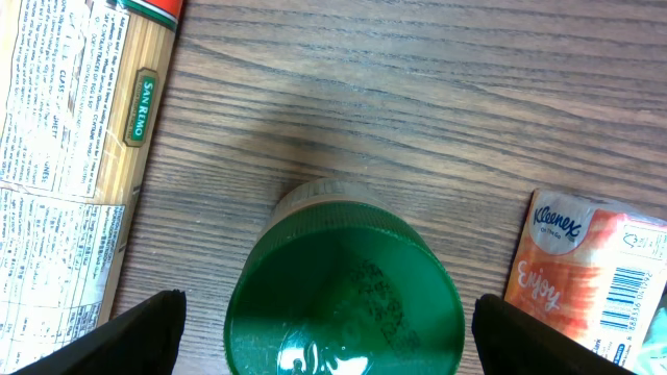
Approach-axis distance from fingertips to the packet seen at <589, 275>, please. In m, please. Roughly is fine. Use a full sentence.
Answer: Only counting the approach direction, the packet seen at <589, 275> is forward of the fingertip plane by 0.03 m.
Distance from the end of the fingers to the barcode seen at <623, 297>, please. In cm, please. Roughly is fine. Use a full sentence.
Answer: The straight-line distance between the gripper tips and the barcode seen at <623, 297> is 11 cm.
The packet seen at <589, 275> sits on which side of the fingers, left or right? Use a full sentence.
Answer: To bring the tool in line with the packet seen at <589, 275>, nudge it right.
